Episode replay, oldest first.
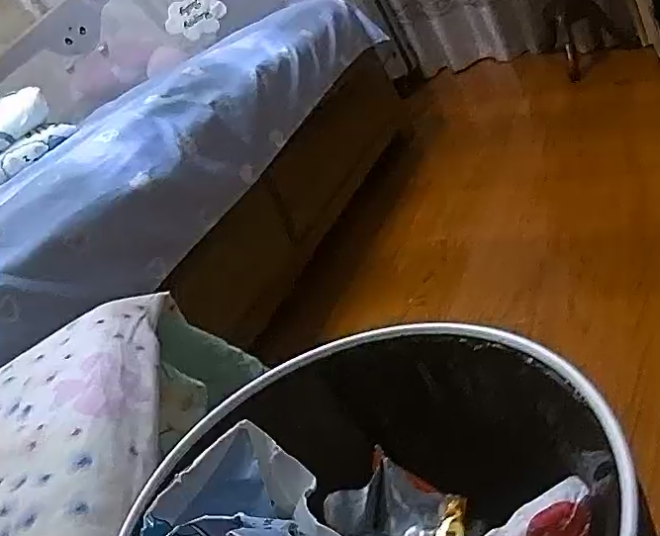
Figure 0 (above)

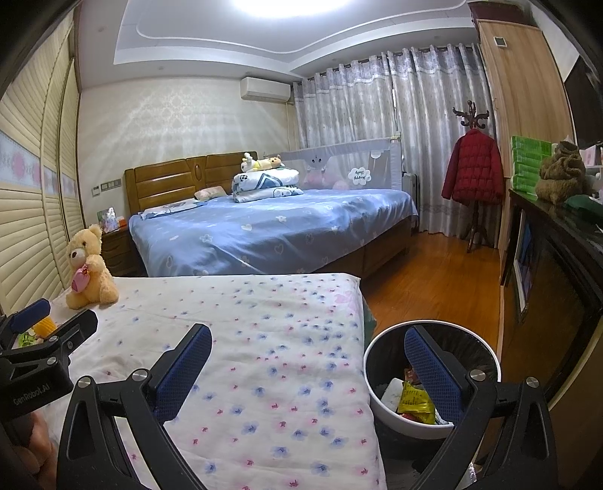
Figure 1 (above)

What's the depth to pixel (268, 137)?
3043 mm
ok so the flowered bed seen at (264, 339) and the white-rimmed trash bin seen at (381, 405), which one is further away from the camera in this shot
the flowered bed
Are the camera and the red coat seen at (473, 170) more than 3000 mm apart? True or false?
false
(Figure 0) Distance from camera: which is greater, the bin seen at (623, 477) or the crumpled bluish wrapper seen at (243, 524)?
the bin
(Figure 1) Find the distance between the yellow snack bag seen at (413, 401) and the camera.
232 mm
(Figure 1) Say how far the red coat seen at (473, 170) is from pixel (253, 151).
2689 mm
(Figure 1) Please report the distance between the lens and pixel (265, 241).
777 mm
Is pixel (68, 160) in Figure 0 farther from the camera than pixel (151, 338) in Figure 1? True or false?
true
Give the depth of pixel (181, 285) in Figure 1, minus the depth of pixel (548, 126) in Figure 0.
-1130 mm
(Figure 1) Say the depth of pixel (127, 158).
1769 mm
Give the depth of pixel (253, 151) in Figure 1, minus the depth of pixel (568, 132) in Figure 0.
1368 mm
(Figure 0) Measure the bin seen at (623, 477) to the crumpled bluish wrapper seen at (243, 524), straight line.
115 mm
